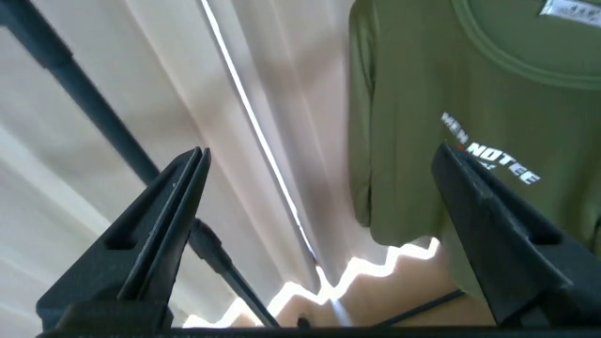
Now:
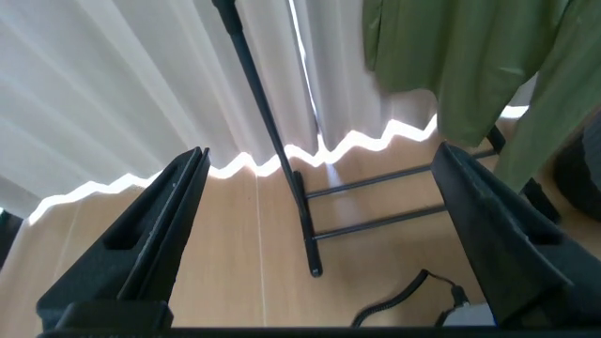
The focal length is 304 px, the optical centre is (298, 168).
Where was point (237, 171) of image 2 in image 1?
[234, 320]
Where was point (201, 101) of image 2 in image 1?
[189, 266]
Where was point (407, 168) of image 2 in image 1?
[420, 295]
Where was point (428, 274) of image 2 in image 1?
out of view
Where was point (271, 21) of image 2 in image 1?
[259, 190]
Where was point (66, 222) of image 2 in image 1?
out of view
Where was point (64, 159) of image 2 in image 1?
out of view
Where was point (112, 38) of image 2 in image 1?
[88, 230]
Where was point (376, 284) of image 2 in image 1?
out of view
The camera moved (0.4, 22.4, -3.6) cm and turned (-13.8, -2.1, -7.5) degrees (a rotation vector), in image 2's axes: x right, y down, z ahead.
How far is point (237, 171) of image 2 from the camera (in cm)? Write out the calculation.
Match in image 1: (234, 320)
Lens distortion: small
With the camera's turn undone = (234, 320) rotated by (13.8, 2.1, 7.5) degrees = (237, 228)
Parallax in y = 228 − 171 = 57 px
Pixels from centre = 228 − 168 = 60 px
Depth = (focal length × move down − pixels from centre × move ahead) ÷ parallax = (304 × 22.4 − 60 × (-3.6)) ÷ 57 = (6809.6 − (-216)) ÷ 57 = 7025.6 ÷ 57 = 123.3 cm
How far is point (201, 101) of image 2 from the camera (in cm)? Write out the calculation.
Match in image 1: (189, 266)
Lens distortion: small
With the camera's turn undone = (189, 266) rotated by (13.8, 2.1, 7.5) degrees = (199, 176)
Parallax in y = 176 − 101 = 75 px
Pixels from centre = 176 − 168 = 8 px
Depth = (focal length × move down − pixels from centre × move ahead) ÷ parallax = (304 × 22.4 − 8 × (-3.6)) ÷ 75 = (6809.6 − (-28.8)) ÷ 75 = 6838.4 ÷ 75 = 91.2 cm
